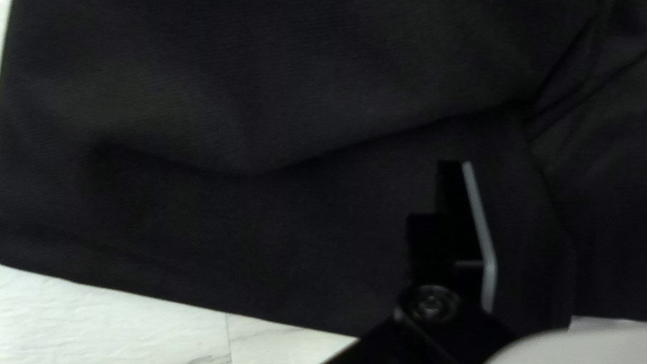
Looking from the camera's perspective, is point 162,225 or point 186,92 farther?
point 162,225

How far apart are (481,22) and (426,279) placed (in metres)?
0.108

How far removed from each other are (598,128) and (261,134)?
4.57 inches

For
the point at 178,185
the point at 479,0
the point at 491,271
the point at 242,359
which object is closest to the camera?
the point at 491,271

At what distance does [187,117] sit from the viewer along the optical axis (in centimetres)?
20.1

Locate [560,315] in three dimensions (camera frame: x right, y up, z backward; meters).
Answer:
(0.093, -0.052, -0.248)

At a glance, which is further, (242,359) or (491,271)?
(242,359)

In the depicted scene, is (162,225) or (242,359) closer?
(162,225)

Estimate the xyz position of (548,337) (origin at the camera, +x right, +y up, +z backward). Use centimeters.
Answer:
(2.8, -1.9, -7.9)

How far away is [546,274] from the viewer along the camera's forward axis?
0.237 m

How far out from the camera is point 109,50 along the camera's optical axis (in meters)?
0.196

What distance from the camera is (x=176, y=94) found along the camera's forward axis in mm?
199

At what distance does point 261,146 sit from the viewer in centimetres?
20.6

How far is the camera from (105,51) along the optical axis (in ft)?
0.641

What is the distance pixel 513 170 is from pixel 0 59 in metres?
0.164

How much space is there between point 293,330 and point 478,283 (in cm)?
16.5

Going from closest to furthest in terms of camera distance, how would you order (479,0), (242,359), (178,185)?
(479,0)
(178,185)
(242,359)

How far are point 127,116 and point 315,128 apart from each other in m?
0.056

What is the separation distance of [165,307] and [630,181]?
0.589ft

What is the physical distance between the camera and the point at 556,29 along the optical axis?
7.83 inches

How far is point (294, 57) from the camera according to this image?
197mm

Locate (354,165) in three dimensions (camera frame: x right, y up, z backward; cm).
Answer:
(1.1, 0.5, -21.9)

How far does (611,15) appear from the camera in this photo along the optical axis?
7.81 inches
